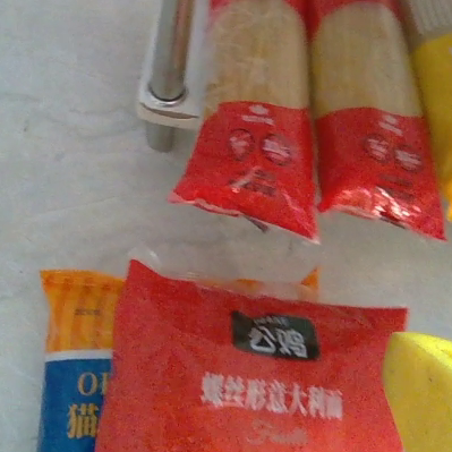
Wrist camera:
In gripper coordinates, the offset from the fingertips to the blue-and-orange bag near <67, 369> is 6.3 cm left, 12.8 cm down and 11.2 cm forward.
